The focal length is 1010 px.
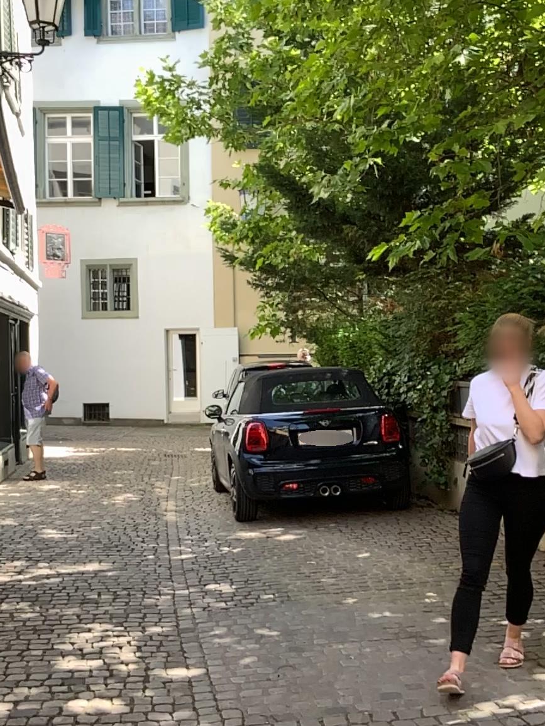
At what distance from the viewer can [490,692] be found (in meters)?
4.21

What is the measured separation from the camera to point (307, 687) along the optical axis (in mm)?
4390

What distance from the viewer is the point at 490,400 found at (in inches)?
176

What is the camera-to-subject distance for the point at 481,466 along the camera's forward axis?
442cm

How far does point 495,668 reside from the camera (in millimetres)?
4465

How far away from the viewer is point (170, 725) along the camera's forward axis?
3991 mm
